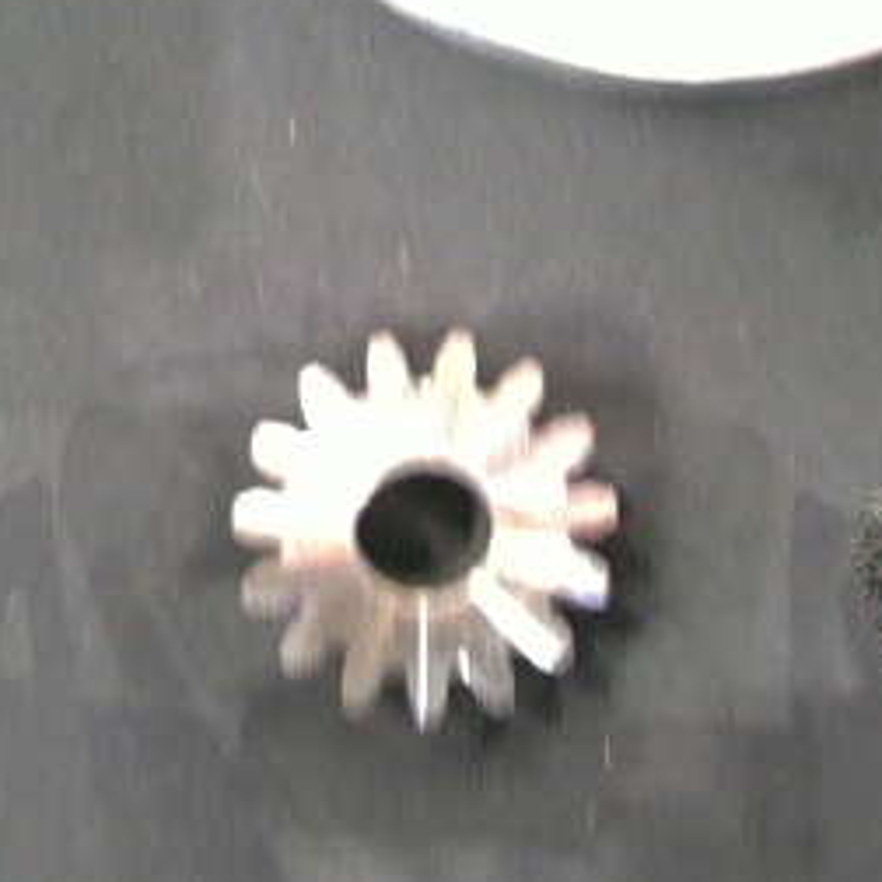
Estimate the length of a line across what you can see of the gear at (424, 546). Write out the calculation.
True span ≈ 4.0 cm
Edges: (417, 381), (433, 731)
Apparent span = sqrt((433 - 417)^2 + (731 - 381)^2) = 350 px
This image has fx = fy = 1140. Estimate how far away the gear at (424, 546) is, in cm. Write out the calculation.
Depth = focal length * true span / apparent span = 1140 * 4.0 / 350 = 13.0 cm
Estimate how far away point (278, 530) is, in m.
0.129
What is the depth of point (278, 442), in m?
0.128
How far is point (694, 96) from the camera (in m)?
0.146
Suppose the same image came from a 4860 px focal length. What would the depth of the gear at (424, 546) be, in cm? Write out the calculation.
Depth = focal length * true span / apparent span = 4860 * 4.0 / 350 = 55.5 cm
